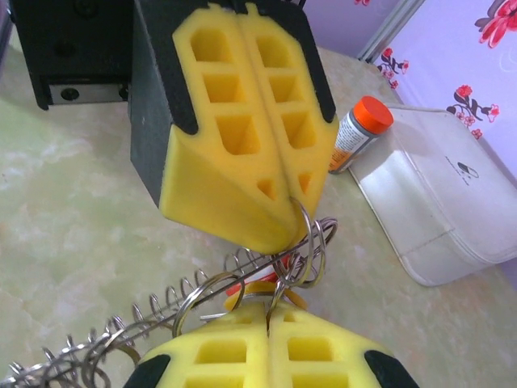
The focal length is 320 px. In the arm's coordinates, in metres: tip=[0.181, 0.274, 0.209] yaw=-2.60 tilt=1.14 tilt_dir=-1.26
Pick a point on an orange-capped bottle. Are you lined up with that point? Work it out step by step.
Orange-capped bottle: pixel (370, 119)
Going straight down, the gripper lands: below the picture
Offset right in the picture ≈ 0.190 m
Offset up in the picture ≈ 0.283 m
Picture right, in the arm's axes = (cos(yaw), sin(yaw)) = (cos(-2.60), sin(-2.60)) = (-0.857, -0.516)
Picture up, in the arm's axes = (-sin(yaw), cos(yaw)) = (0.516, -0.857)
Move = offset right · picture right + offset up · picture up = 0.190 · (-0.857, -0.516) + 0.283 · (0.516, -0.857) = (-0.017, -0.341) m
New position = tip + move = (0.181, 0.274) + (-0.017, -0.341) = (0.164, -0.067) m
Length of the move = √((-0.017)² + (-0.341)²) = 0.341 m
Lined up (within 0.02 m)? 0.341 ≥ 0.02, so no
